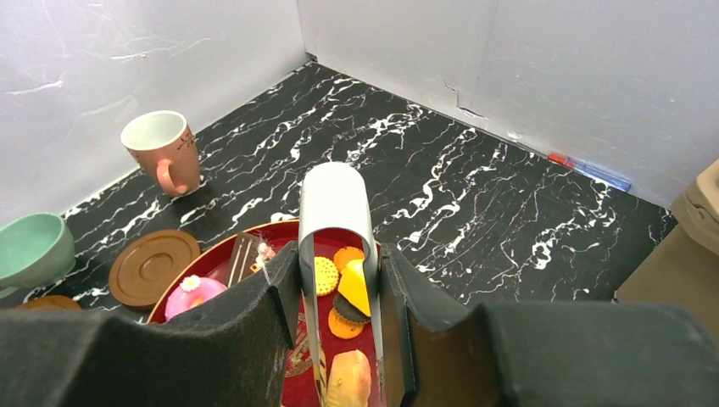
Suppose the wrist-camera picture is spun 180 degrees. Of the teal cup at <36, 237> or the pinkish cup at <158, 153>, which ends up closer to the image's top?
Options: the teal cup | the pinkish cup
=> the teal cup
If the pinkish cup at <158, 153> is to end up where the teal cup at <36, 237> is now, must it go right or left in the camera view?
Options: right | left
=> left
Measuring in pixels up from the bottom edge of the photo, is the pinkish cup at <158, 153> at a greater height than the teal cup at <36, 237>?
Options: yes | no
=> yes
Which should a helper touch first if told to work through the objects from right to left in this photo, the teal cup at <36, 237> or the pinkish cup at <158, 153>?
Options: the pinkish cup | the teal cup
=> the pinkish cup
